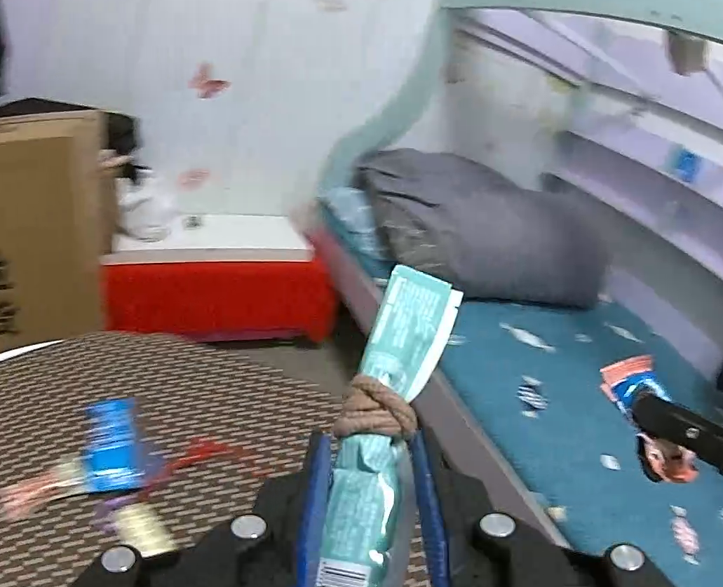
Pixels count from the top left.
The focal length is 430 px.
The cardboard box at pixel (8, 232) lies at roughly 25.3 inches from the camera.
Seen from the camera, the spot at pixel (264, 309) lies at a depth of 56.3 inches.
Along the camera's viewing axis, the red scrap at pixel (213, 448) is 12.1 inches out.
